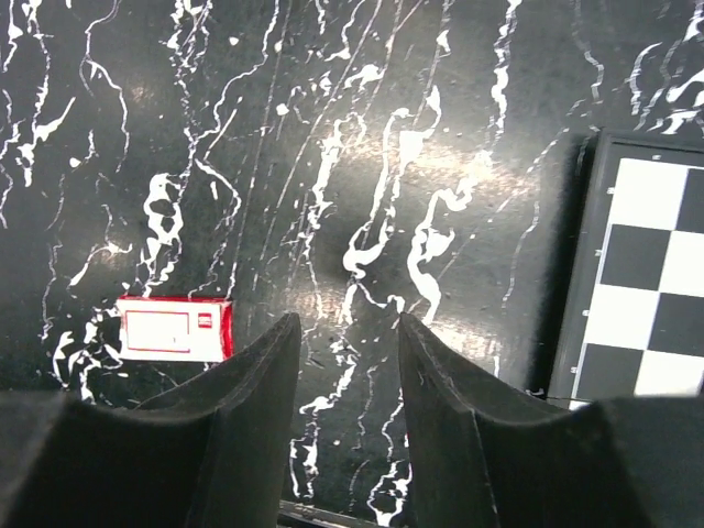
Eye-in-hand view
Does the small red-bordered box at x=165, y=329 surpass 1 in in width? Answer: Yes.
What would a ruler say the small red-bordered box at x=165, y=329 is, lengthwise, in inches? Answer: 2.7
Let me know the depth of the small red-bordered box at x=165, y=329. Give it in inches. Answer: 10.7
